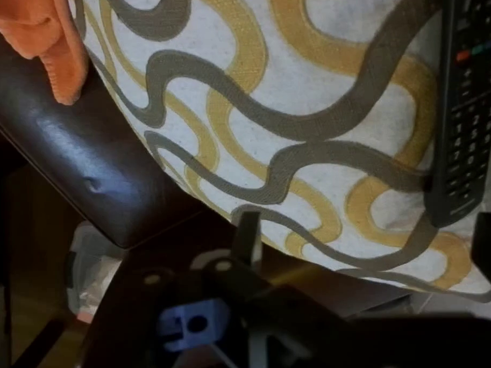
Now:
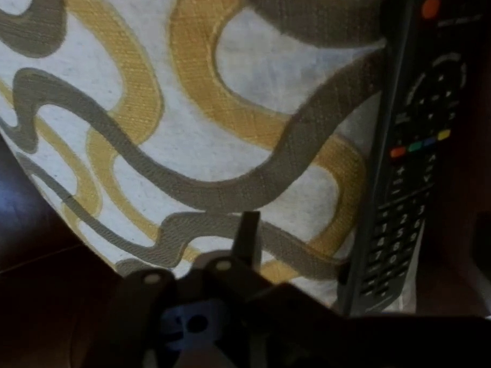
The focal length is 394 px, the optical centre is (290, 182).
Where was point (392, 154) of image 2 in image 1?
[458, 58]
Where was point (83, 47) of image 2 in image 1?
[204, 20]
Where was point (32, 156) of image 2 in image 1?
[160, 129]
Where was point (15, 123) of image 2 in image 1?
[146, 104]
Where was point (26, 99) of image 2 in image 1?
[157, 79]
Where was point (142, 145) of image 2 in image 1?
[252, 93]
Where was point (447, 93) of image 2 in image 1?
out of view
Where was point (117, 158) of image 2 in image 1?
[232, 110]
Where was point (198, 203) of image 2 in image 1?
[299, 136]
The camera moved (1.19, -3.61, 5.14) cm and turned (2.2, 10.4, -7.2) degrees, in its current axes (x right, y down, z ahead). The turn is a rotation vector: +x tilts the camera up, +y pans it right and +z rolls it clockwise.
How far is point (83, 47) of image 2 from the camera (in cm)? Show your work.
Same point in image 1: (204, 20)
Lens distortion: small
With the camera's turn undone = (204, 20) rotated by (-2.2, -10.4, 7.2) degrees = (149, 15)
Parallax in x = 149 − 83 = 66 px
Pixels from centre = 149 − 290 = -141 px
Depth = (focal length × move right − pixels from centre × move ahead) / parallax = (394 × 1.19 − (-141) × 5.14) / 66 = (468.86 − (-724.74)) / 66 = 1193.6 / 66 = 18.1 cm
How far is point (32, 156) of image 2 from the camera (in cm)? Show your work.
Same point in image 1: (160, 129)
Lens distortion: small
With the camera's turn undone = (160, 129) rotated by (-2.2, -10.4, 7.2) degrees = (83, 119)
Parallax in x = 83 − 32 = 51 px
Pixels from centre = 83 − 290 = -207 px
Depth = (focal length × move right − pixels from centre × move ahead) / parallax = (394 × 1.19 − (-207) × 5.14) / 51 = (468.86 − (-1063.98)) / 51 = 1532.84 / 51 = 30.1 cm
